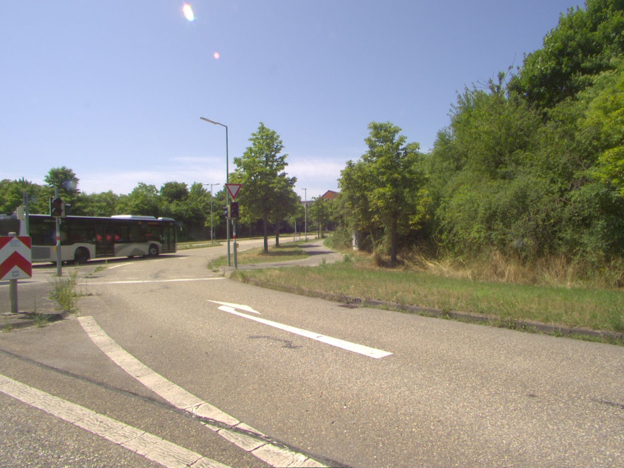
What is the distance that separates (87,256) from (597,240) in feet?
84.0

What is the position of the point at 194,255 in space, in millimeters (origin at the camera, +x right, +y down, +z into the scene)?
(-9525, 1682, 30712)

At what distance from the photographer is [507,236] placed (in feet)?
45.1

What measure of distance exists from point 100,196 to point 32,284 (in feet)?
178

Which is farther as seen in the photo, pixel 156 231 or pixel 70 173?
pixel 70 173

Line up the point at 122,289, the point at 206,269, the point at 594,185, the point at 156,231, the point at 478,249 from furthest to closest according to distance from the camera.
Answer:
the point at 156,231 > the point at 206,269 > the point at 478,249 > the point at 594,185 > the point at 122,289

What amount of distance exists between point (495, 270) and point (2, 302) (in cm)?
1406

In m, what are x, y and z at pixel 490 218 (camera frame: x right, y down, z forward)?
(6.93, -0.58, 14.99)

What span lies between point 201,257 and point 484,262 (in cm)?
2051

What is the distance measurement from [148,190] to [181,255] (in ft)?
140

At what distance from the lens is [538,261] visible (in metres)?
12.9

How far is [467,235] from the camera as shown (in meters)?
14.7

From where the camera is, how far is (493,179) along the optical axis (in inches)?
654

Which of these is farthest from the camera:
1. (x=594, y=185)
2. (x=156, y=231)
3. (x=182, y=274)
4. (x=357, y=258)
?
(x=156, y=231)

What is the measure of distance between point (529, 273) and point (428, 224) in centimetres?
511

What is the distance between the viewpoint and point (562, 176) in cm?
1405

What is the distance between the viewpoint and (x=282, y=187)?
27.2 m

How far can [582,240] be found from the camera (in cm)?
1187

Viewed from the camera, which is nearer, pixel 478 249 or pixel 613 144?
pixel 613 144

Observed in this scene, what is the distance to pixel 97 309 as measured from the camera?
799cm

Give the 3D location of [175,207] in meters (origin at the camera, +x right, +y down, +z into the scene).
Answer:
(-25.63, -4.74, 71.76)

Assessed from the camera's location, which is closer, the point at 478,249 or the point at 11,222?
the point at 478,249

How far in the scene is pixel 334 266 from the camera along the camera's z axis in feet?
55.7
